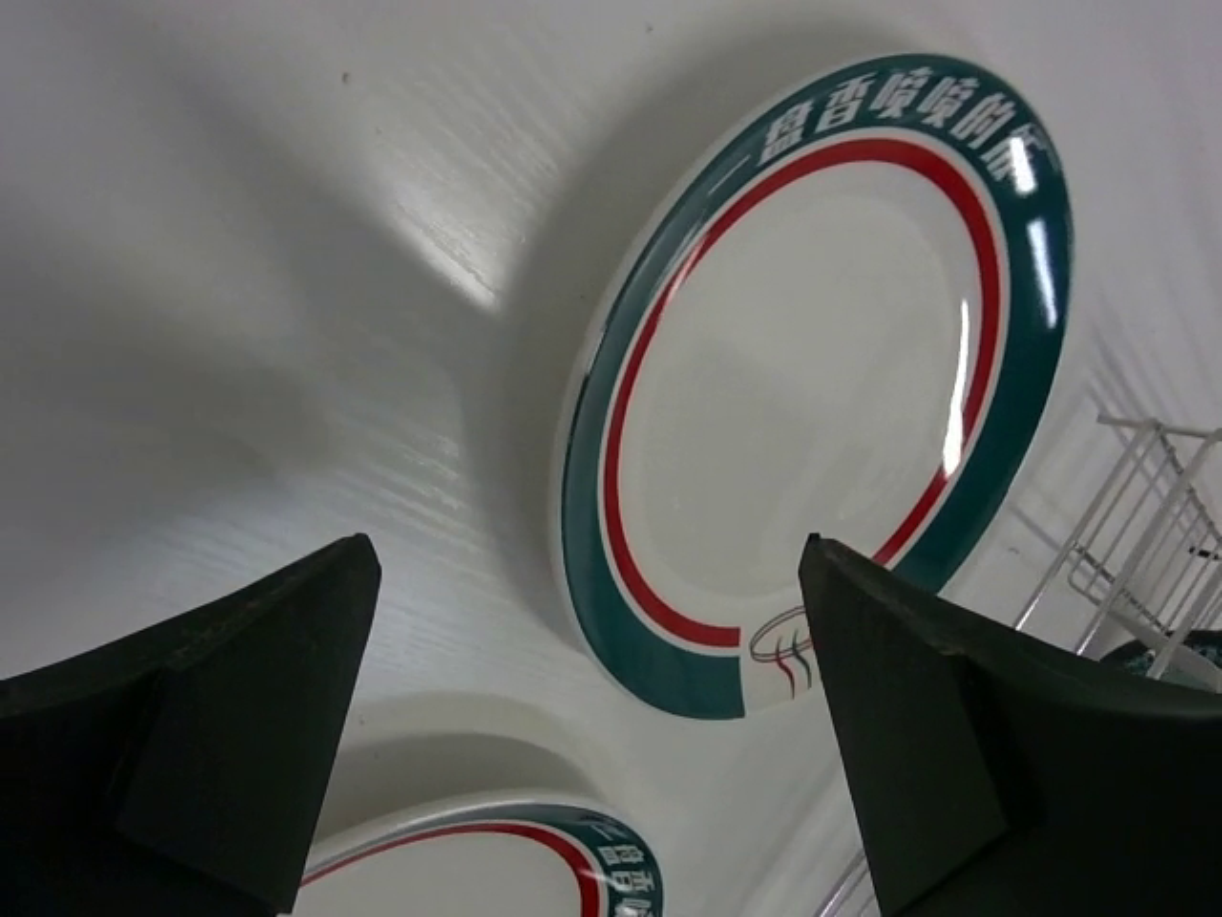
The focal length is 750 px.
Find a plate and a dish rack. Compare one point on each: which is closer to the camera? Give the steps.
Plate: at (821, 354), depth: about 22.4 cm
Dish rack: at (1138, 554), depth: about 43.8 cm
Depths: 22.4 < 43.8
Closer to the camera: plate
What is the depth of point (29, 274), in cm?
12.1
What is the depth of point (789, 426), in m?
0.230
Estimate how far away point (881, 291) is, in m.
0.227
